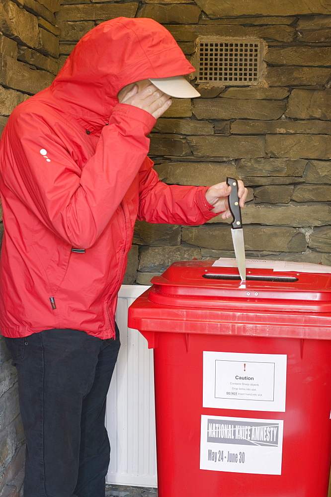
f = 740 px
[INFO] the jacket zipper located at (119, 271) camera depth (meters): 2.0
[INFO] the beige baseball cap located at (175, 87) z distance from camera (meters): 1.8
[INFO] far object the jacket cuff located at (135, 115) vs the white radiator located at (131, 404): white radiator
